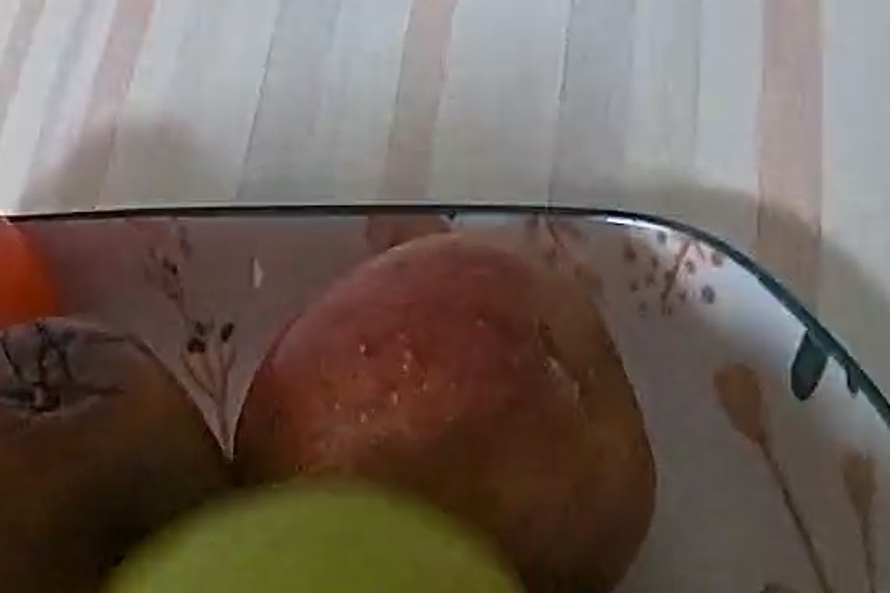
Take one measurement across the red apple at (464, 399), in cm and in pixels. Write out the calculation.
True size ≈ 5.8 cm
Endpoints: (290, 322), (658, 485)
Apparent size = √((658 − 290)² + (485 − 322)²) = 402 px
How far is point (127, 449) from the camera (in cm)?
14.5
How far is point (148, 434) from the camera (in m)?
0.148
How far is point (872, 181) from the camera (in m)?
0.177
